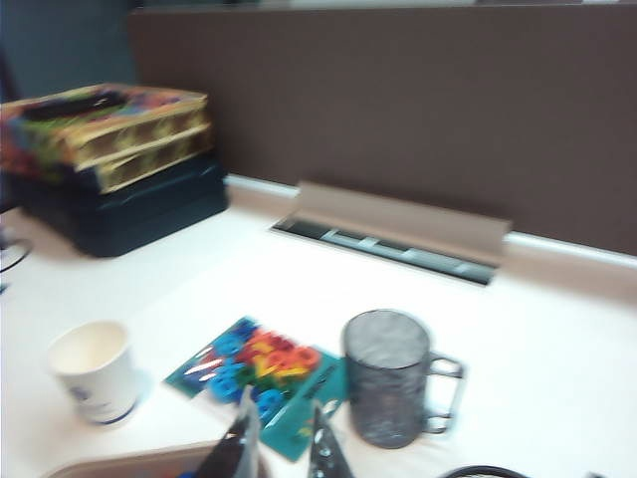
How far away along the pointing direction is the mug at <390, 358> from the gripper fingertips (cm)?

20.1 centimetres

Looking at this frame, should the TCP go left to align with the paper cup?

yep

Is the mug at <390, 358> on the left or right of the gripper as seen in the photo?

right

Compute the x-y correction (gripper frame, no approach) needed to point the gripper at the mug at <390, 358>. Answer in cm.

right by 5.9 centimetres, down by 19.4 centimetres

